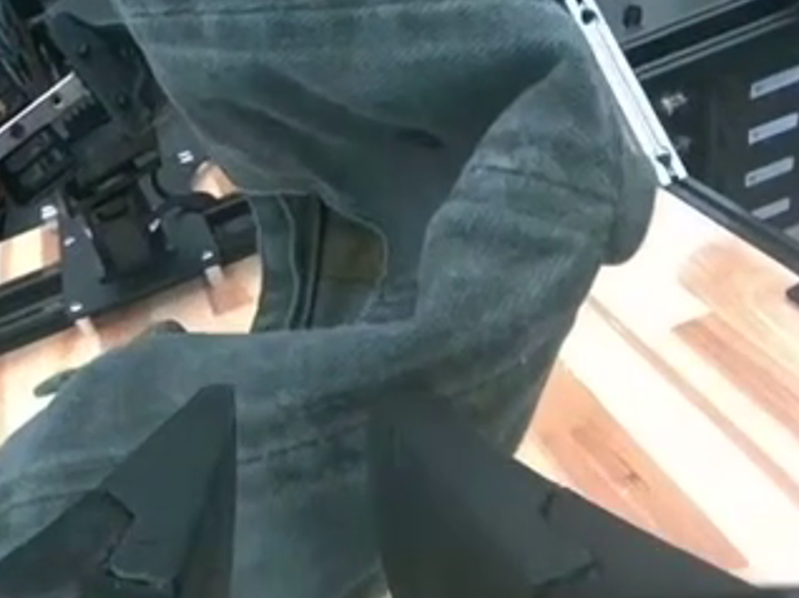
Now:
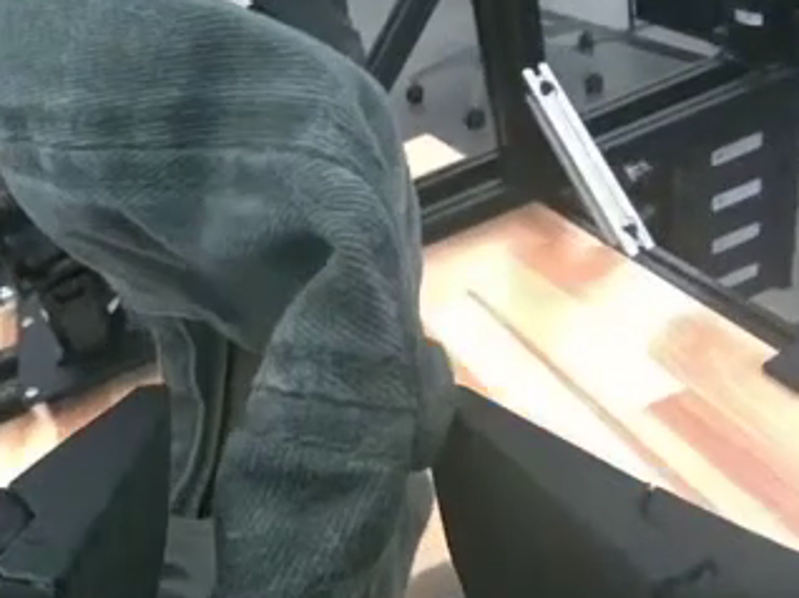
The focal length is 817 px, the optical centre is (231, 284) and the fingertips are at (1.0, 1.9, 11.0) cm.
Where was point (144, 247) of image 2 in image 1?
[283, 110]
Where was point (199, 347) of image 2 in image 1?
[298, 225]
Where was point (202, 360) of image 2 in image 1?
[300, 237]
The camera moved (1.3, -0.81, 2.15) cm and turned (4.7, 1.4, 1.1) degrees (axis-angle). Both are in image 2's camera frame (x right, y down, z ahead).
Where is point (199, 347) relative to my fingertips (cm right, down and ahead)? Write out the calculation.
In image 1: (298, 225)
Lens distortion: small
Corrected for the turn = (298, 225) rotated by (-4.7, -1.4, -1.1) degrees = (277, 291)
Parallax in x = 277 - 199 = 78 px
Pixels from centre = 277 - 231 = 46 px
Depth = (focal length * move right - pixels from centre * move ahead) / parallax = (817 * 1.3 - 46 * 2.15) / 78 = (1062.1 - 98.9) / 78 = 963.2 / 78 = 12.3 cm
Right of the camera = (x - centre x) * depth / focal length = (199 - 231) * 12.3 / 817 = -0.5 cm
Down from the camera = (y - centre y) * depth / focal length = (347 - 284) * 12.3 / 817 = 0.9 cm
From the fingertips = (right, down, depth) - fingertips = (-0.5, 0.9, 12.3) - (1.0, 1.9, 11.0) = (-1.5, -1.0, 1.3) cm
Would closing now pinch that exact spot? no
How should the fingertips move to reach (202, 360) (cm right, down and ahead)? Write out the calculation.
In image 1: (300, 237)
Lens distortion: small
Corrected for the turn = (300, 237) rotated by (-4.7, -1.4, -1.1) degrees = (280, 303)
Parallax in x = 280 - 202 = 78 px
Pixels from centre = 280 - 231 = 49 px
Depth = (focal length * move right - pixels from centre * move ahead) / parallax = (817 * 1.3 - 49 * 2.15) / 78 = (1062.1 - 105.35) / 78 = 956.75 / 78 = 12.3 cm
Right of the camera = (x - centre x) * depth / focal length = (202 - 231) * 12.3 / 817 = -0.4 cm
Down from the camera = (y - centre y) * depth / focal length = (360 - 284) * 12.3 / 817 = 1.1 cm
From the fingertips = (right, down, depth) - fingertips = (-0.4, 1.1, 12.3) - (1.0, 1.9, 11.0) = (-1.4, -0.8, 1.3) cm
Would closing now pinch that exact spot? maybe
